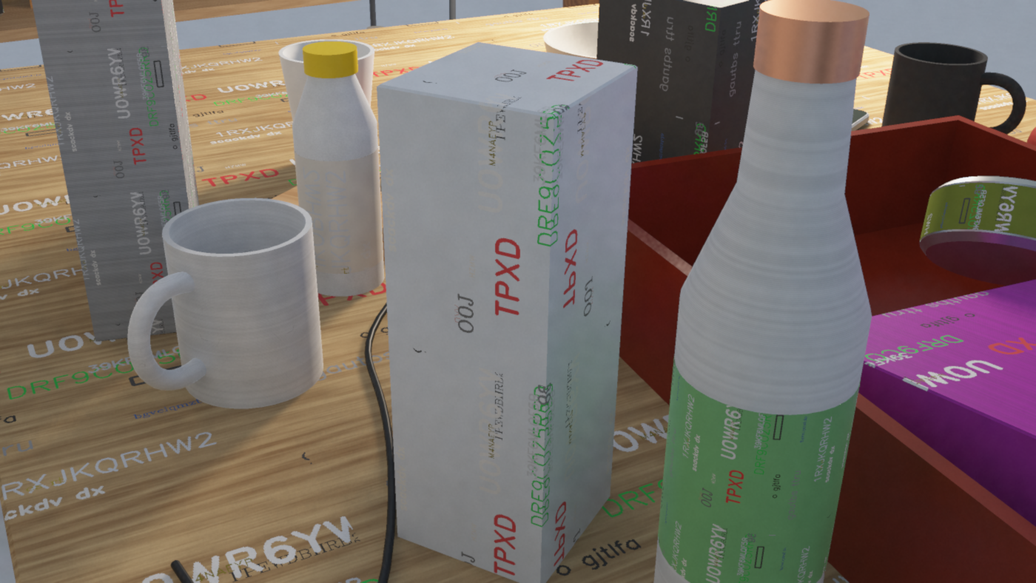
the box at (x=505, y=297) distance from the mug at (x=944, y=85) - 60.6 cm
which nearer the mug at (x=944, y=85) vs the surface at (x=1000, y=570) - the surface at (x=1000, y=570)
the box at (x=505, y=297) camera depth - 37.6 cm
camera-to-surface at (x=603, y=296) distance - 41.4 cm
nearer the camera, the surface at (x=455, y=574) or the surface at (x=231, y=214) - the surface at (x=455, y=574)
